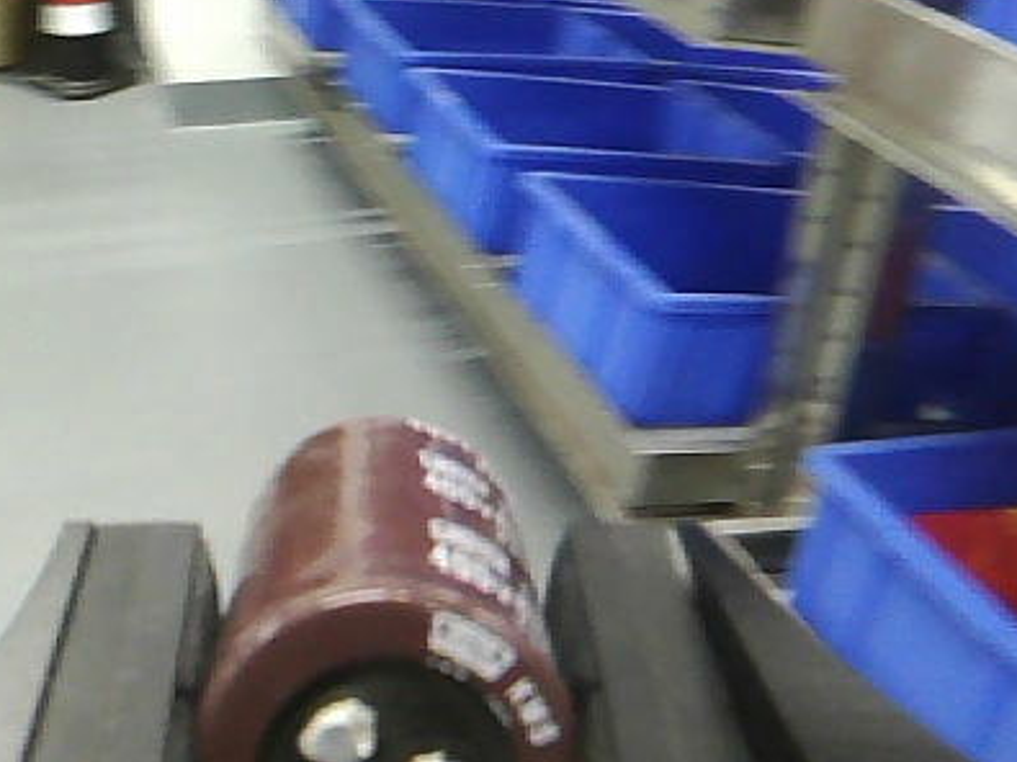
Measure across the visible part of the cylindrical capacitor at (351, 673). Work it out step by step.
Physical span ≈ 2.9 cm
Endpoints: (209, 673), (557, 673)
Span in the image = 557 - 209 = 348 px
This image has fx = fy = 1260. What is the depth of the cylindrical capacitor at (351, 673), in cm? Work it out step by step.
Depth = focal length · physical span / span in the image = 1260 · 2.9 / 348 = 10.5 cm
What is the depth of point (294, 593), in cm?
10.8
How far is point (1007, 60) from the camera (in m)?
0.861
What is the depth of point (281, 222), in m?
2.588
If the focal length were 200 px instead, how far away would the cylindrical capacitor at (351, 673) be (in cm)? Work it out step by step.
Depth = focal length · physical span / span in the image = 200 · 2.9 / 348 = 1.7 cm
